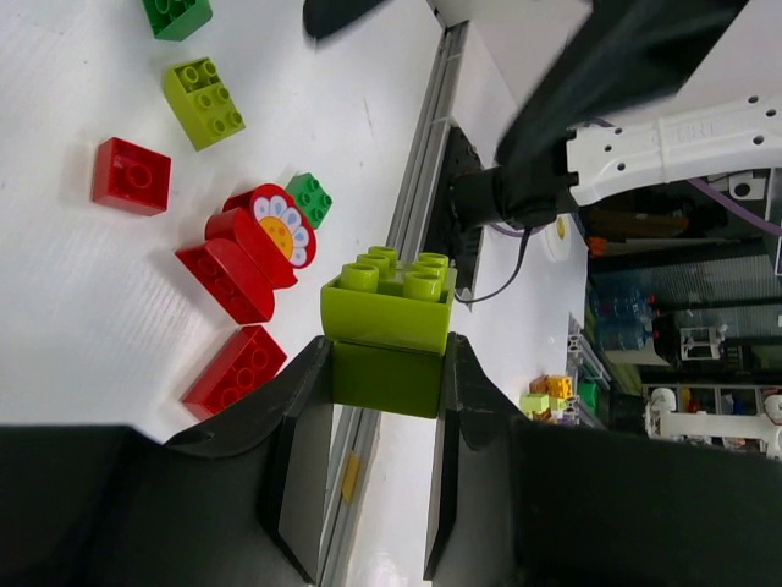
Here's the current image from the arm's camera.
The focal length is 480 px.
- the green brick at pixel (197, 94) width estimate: 36 millimetres.
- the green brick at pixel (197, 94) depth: 291 millimetres.
